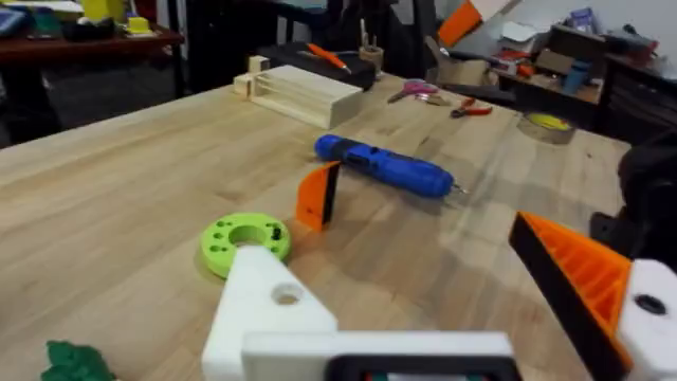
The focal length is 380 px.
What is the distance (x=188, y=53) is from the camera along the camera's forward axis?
2292 mm

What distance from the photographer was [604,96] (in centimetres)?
150.0

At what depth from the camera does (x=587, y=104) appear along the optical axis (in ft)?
5.913

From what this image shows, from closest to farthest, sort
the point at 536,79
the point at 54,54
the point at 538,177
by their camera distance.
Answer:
the point at 538,177
the point at 54,54
the point at 536,79

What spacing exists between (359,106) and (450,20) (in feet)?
1.232

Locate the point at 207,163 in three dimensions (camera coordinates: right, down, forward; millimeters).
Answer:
(-178, -43, 538)

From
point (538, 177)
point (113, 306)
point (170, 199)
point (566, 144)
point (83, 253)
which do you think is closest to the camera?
point (113, 306)

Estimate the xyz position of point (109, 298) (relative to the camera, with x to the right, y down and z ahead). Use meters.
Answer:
(-0.195, 0.090, 0.332)

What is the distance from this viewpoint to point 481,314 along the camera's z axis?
369 millimetres

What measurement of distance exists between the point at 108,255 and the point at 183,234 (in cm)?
7.1

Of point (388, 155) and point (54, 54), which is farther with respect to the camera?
point (54, 54)

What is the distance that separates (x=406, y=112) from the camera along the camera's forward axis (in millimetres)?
806

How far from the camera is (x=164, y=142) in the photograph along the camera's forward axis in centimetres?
57.2

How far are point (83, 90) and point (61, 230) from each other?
9.379 feet

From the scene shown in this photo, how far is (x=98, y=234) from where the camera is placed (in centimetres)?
39.6

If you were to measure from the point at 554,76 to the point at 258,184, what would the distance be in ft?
6.388

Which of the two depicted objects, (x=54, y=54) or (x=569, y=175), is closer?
(x=569, y=175)

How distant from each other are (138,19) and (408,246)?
1.495 m

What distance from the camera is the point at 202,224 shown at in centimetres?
42.8

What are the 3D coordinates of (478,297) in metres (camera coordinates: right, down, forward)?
(0.144, 0.104, 0.388)

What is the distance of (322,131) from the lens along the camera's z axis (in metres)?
0.673

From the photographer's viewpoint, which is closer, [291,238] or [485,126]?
[291,238]

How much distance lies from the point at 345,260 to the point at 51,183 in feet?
1.188
